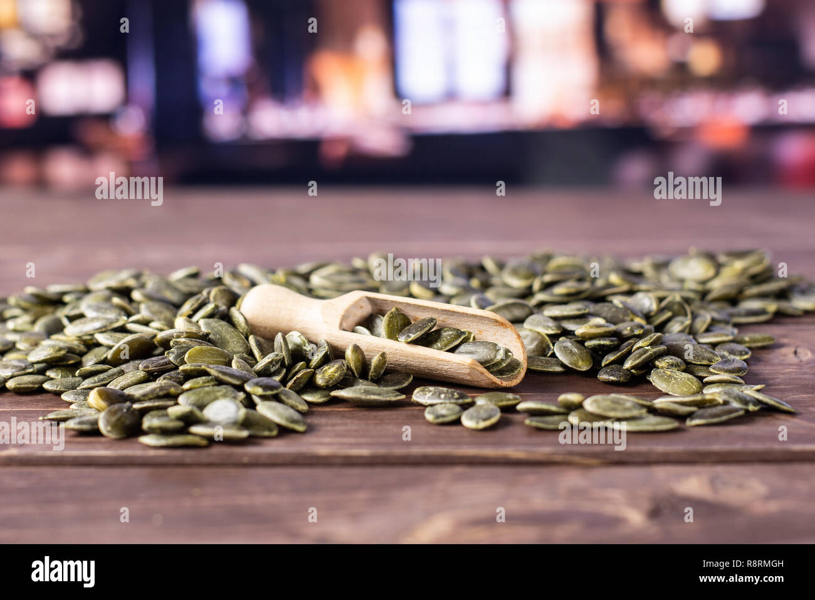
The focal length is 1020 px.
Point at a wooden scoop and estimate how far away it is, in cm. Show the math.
Location: (402, 355)
Opposite edges: (243, 304), (524, 358)
Apparent size = √((524 - 243)² + (358 - 304)²) = 286 px
Actual size ≈ 6.7 cm
Depth = focal length × actual size / apparent size = 1020 × 6.7 / 286 = 23.9 cm
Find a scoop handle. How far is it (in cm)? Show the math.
Location: (282, 312)
Opposite edges: (241, 303), (325, 322)
Apparent size = √((325 - 241)² + (322 - 303)²) = 86 px
Actual size ≈ 2.1 cm
Depth = focal length × actual size / apparent size = 1020 × 2.1 / 86 = 24.9 cm
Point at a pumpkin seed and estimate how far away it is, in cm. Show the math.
Location: (368, 396)
Opposite edges: (331, 393), (404, 398)
Apparent size = √((404 - 331)² + (398 - 393)²) = 73 px
Actual size ≈ 1.6 cm
Depth = focal length × actual size / apparent size = 1020 × 1.6 / 73 = 22.4 cm
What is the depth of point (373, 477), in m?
0.20
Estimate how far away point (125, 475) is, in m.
0.20
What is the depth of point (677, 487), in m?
0.19
